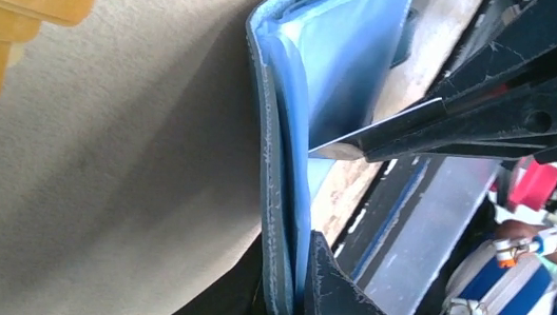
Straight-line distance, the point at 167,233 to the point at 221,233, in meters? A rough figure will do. approx. 0.03 meters
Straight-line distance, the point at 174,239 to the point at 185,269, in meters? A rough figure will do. approx. 0.02 meters
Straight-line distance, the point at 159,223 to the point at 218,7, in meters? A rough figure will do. approx. 0.07 meters
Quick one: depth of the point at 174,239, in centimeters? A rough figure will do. approx. 16 centimeters
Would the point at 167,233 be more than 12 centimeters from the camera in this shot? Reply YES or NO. YES
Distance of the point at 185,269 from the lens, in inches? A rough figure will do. approx. 7 inches
